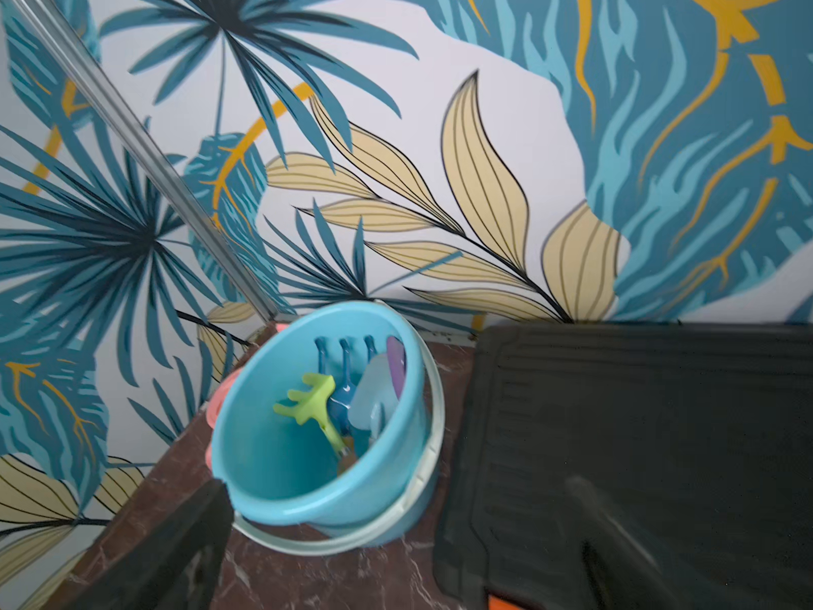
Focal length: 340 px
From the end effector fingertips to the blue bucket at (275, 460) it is 33.4 centimetres.
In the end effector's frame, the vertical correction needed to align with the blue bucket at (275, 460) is 23.0 centimetres down.
